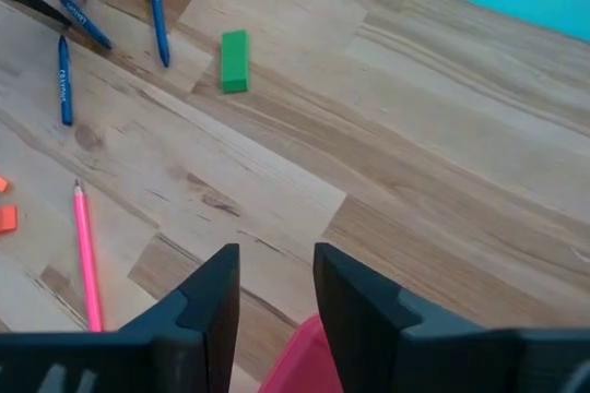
Give the end-effector-frame move to the small green eraser block at x=234, y=39, all three parts. Answer in inches.
0.8 to the left / 2.9 up / 8.0 forward

Work out whether, in its camera frame, the gripper shifts up or down to point straight at the dark pen at x=91, y=27.
up

how far sideways is the dark pen at x=91, y=27 from the tool tip
Answer in inches.
5.8 to the left

